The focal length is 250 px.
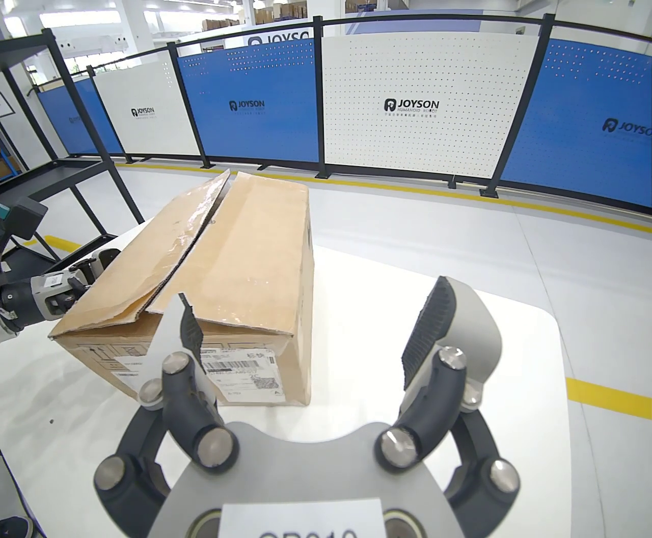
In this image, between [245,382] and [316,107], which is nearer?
[245,382]

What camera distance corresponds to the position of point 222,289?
23.3 centimetres

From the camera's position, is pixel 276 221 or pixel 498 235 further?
pixel 498 235

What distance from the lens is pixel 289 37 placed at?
1.93 m

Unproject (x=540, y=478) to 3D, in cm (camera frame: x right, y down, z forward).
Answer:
(23.8, 22.9, 23.3)

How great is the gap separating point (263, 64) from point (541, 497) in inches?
108.13

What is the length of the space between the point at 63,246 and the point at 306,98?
7.047 feet

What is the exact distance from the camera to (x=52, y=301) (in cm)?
28.0

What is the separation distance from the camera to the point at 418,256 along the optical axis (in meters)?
1.40

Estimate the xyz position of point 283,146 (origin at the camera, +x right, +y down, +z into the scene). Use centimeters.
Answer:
(-34.5, -116.1, 242.9)

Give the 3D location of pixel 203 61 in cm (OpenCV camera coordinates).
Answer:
(-106.1, -186.8, 217.0)

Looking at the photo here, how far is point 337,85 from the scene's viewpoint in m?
1.97

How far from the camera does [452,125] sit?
6.137 ft

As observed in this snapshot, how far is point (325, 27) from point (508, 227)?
220.5cm

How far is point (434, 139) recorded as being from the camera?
1.98 metres

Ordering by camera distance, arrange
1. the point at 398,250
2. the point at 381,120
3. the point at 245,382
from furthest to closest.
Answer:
the point at 381,120
the point at 398,250
the point at 245,382

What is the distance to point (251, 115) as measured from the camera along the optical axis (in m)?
2.33

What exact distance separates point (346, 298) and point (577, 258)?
1.70 meters

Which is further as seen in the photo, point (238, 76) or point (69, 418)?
point (238, 76)

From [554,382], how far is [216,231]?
48.5cm

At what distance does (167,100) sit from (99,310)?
10.517ft

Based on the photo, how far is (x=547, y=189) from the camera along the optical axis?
6.032 feet

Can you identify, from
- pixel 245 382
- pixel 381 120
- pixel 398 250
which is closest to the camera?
pixel 245 382
